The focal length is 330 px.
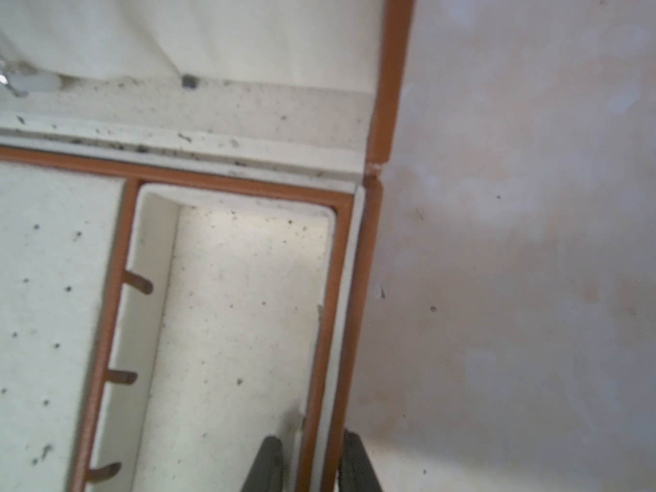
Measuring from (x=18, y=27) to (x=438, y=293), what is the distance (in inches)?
5.87

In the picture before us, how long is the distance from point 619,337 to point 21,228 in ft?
0.66

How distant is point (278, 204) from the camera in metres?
0.08

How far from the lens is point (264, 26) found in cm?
6.3

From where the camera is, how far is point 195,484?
90mm

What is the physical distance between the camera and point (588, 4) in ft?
0.45

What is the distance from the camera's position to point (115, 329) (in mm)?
83

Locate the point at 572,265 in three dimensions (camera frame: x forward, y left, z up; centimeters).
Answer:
(13.1, -9.2, -0.7)

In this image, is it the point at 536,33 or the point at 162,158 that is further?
the point at 536,33

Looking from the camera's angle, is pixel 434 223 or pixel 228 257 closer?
pixel 228 257

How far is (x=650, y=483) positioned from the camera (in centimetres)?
12.2

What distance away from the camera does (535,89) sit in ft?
0.45

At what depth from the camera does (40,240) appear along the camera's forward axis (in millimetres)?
87

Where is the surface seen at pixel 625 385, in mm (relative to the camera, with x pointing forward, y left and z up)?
(125, -107, -47)

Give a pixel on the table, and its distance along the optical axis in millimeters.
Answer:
(575,248), 131 millimeters

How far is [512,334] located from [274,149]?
0.365 feet

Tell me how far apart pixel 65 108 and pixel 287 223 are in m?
0.07

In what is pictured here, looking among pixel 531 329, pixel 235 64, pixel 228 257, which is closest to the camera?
pixel 235 64
